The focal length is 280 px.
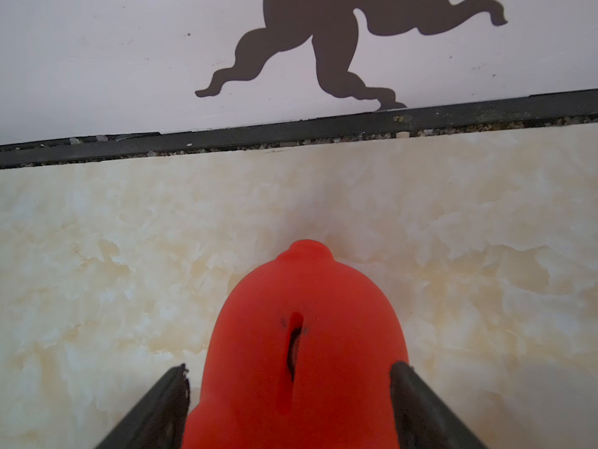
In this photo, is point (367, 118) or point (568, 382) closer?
point (568, 382)

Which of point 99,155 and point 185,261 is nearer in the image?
point 185,261

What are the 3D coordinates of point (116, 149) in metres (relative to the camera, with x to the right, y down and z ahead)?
(-0.206, -0.079, 0.309)

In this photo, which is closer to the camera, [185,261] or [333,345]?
[333,345]

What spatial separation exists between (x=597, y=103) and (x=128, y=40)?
0.39 m

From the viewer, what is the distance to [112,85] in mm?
267

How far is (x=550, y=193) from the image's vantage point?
0.21m

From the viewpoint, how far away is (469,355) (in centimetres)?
18.7

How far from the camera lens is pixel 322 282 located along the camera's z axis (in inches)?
4.93

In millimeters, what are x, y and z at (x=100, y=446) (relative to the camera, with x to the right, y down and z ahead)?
(-45, 47, 63)

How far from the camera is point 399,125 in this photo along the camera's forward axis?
265 millimetres

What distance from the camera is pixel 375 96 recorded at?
0.27 meters

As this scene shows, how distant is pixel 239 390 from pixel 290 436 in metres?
0.02

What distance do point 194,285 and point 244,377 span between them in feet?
0.47

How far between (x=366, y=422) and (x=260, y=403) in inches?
1.50

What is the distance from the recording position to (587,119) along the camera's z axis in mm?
230

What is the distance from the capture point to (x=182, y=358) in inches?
8.58

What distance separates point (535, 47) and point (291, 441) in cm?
30.1

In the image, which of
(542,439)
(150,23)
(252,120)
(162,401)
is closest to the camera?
(162,401)

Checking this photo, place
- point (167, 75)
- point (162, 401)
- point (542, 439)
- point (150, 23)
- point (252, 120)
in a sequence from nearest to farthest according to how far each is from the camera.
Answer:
point (162, 401), point (542, 439), point (150, 23), point (167, 75), point (252, 120)

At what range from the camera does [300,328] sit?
116mm

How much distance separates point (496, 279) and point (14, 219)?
0.45 m

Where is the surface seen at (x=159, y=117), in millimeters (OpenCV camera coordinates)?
(-151, -107, 298)
